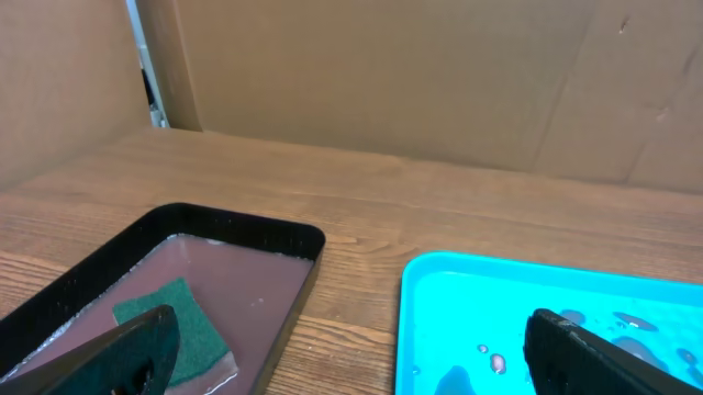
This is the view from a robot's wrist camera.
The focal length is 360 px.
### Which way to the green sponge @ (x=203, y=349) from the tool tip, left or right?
Left.

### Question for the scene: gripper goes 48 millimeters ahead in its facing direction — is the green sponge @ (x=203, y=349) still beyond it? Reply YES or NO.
YES.

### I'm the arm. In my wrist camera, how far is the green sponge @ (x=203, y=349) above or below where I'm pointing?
Down 127 millimeters.

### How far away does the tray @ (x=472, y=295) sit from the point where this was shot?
~335 millimeters.

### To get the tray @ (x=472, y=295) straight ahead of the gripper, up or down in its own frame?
Down.

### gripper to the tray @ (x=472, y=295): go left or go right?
Right.

